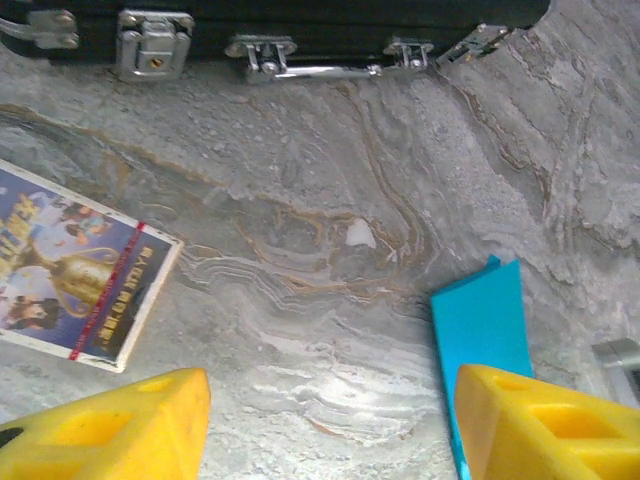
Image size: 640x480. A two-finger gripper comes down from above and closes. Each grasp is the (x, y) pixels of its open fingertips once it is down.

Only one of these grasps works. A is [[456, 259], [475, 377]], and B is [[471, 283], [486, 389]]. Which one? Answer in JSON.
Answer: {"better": "A", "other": "finger_hits_object"}

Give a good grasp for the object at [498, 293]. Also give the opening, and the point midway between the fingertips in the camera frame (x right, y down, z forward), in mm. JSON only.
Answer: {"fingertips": [[472, 265], [488, 363]], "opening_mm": 71, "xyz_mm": [112, 53, 281]}

